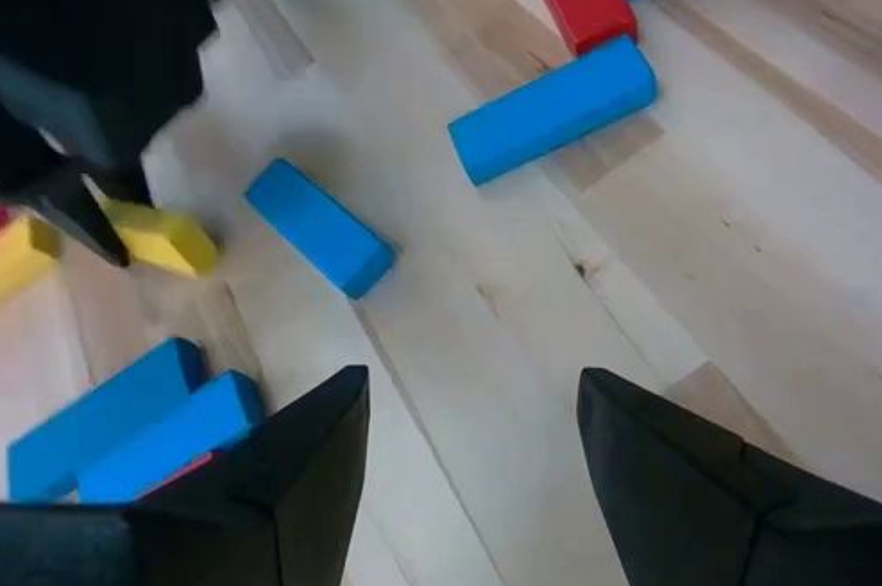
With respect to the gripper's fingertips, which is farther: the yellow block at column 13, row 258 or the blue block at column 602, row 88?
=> the yellow block
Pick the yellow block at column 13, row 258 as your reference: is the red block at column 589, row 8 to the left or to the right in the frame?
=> right
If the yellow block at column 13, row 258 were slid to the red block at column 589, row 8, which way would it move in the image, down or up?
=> up
